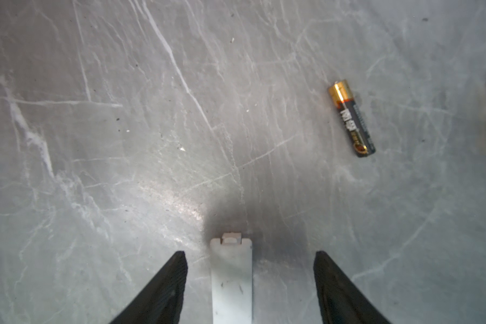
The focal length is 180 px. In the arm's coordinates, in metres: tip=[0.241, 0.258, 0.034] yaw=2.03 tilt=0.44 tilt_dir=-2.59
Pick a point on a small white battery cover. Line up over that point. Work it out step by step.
Small white battery cover: pixel (231, 280)
Where the gripper would land: (251, 246)
Gap right in the picture ≈ -0.013 m
Gap up in the picture ≈ -0.022 m
Picture right, in the arm's axes = (cos(yaw), sin(yaw)) = (cos(2.03), sin(2.03)) = (-0.443, 0.896)
Picture up, in the arm's axes = (-sin(yaw), cos(yaw)) = (-0.896, -0.443)
Move = gap right × picture right + gap up × picture up = -0.013 × (-0.443, 0.896) + (-0.022) × (-0.896, -0.443) = (0.025, -0.002) m
Target = tip + move = (0.241, 0.258) + (0.025, -0.002) = (0.266, 0.256) m
Length of the move = √(0.025² + (-0.002)²) = 0.025 m
Lined up already (within 0.02 m)? 0.025 ≥ 0.02, so no
